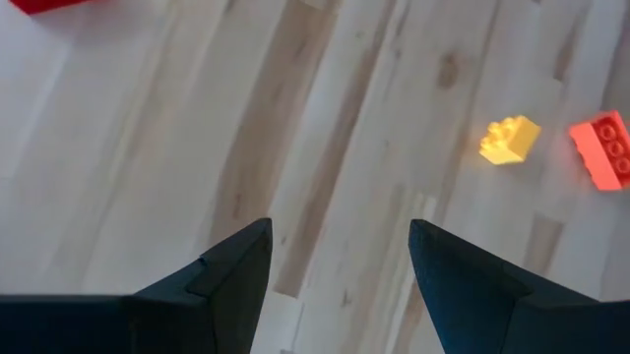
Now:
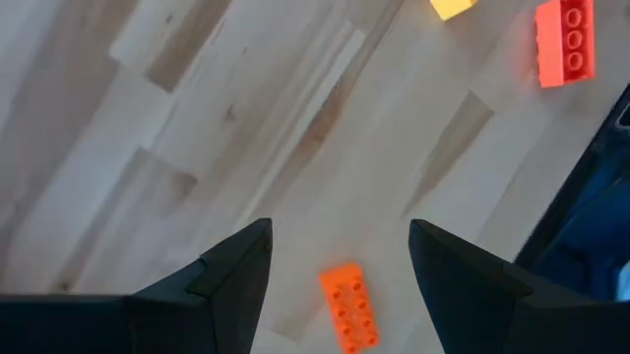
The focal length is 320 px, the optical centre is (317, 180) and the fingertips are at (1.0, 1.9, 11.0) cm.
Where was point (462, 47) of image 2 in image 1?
[517, 179]
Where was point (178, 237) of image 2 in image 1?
out of view
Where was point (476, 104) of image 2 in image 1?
[546, 222]
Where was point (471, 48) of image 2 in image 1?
[526, 180]
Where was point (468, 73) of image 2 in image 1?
[529, 198]
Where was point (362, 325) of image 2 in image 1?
out of view
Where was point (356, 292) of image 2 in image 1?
out of view
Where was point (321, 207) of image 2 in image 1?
out of view
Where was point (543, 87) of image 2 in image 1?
[600, 189]
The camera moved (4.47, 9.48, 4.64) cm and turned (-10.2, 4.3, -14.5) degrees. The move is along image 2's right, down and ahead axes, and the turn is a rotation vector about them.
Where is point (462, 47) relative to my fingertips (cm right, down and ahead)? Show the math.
Same point in image 1: (517, 179)
Lens distortion: small
Without the rotation = (517, 179) rotated by (10.2, -4.3, 14.5) degrees = (487, 169)
Disparity in y = 169 - 47 = 122 px
Pixels from centre = 169 - 180 = -11 px
Depth = (focal length * move down - pixels from centre * move ahead) / disparity = (320 * 9.48 - (-11) * 4.64) / 122 = (3033.6 - (-51.04)) / 122 = 3084.64 / 122 = 25.3 cm
Right of the camera ≈ 11.5 cm
Down from the camera ≈ -10.6 cm
Offset = (right, down, depth) - fingertips = (11.5, -10.6, 25.3) - (1.0, 1.9, 11.0) = (10.5, -12.5, 14.3) cm
Between the fingers? no
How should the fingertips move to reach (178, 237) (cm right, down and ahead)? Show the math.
Same point in image 1: out of view, so can't triangulate
Depth by eye ≈ 22.6 cm
Right of the camera = (x - centre x) * depth / focal length = (178 - 317) * 22.6 / 320 = -9.8 cm
Down from the camera = (y - centre y) * depth / focal length = (237 - 180) * 22.6 / 320 = 4.0 cm
Offset = (right, down, depth) - fingertips = (-9.8, 4.0, 22.6) - (1.0, 1.9, 11.0) = (-10.8, 2.1, 11.6) cm
Between the fingers? no
